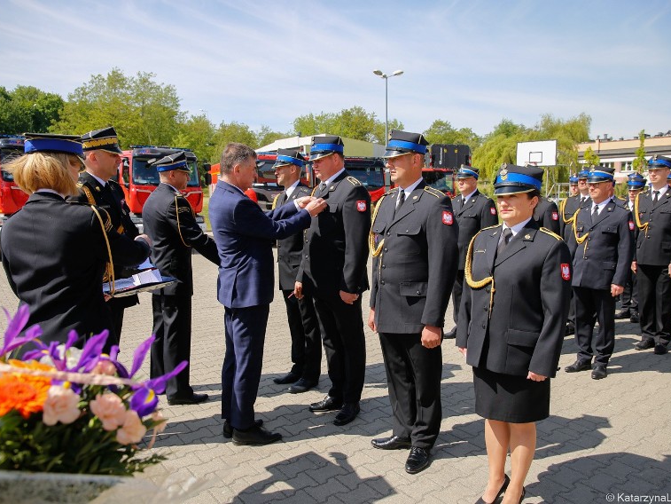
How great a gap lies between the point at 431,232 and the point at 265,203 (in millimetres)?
20593

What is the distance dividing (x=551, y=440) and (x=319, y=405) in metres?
1.89

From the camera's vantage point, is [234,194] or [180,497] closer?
[180,497]

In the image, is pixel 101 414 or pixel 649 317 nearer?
pixel 101 414

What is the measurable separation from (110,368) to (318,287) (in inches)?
113

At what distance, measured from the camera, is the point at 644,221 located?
686 centimetres

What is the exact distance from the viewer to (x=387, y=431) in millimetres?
4218

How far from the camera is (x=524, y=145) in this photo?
1328 inches

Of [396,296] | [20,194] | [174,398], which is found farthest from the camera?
[20,194]

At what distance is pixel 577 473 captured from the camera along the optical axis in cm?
356

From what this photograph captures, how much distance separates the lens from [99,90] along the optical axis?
37.2 metres

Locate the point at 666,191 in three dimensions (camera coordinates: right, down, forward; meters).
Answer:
(4.21, -0.77, 6.71)

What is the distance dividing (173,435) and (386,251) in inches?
86.4

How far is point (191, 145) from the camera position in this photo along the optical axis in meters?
42.4

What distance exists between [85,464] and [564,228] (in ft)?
25.6

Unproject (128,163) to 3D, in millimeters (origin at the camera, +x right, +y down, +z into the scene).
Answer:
(-6538, -2793, 16724)

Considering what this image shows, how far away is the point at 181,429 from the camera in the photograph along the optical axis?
423 centimetres

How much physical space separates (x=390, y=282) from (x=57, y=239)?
2154mm

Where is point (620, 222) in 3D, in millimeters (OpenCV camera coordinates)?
(3050, -319, 5657)

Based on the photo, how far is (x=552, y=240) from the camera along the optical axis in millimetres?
2968

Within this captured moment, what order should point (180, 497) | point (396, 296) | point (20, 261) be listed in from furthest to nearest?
point (396, 296), point (20, 261), point (180, 497)

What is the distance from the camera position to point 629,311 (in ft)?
26.8

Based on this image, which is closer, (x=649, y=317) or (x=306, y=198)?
(x=306, y=198)
